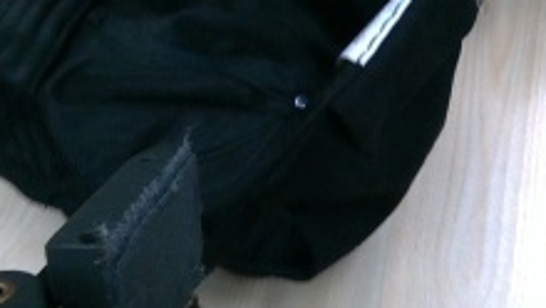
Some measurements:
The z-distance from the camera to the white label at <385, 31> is 145 mm.
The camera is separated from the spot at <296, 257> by 178 mm.
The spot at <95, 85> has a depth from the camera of 268 mm.
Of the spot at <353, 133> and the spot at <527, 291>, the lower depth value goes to the spot at <353, 133>.
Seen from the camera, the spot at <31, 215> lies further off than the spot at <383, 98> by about 93 mm.
